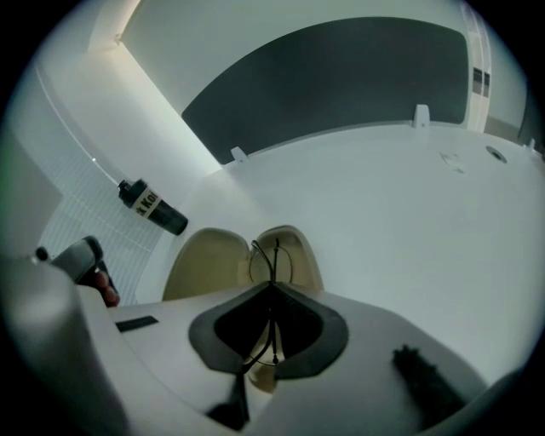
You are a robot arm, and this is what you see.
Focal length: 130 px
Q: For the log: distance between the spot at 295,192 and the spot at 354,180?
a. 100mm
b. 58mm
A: a.
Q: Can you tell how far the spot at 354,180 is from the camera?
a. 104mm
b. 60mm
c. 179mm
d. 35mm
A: c.
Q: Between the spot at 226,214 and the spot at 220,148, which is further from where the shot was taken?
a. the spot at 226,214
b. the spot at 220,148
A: b.
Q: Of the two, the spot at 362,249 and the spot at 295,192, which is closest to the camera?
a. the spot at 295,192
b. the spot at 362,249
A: b.
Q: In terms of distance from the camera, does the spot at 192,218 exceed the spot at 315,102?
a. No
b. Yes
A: b.
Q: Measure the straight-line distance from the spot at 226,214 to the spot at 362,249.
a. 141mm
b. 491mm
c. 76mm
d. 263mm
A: d.
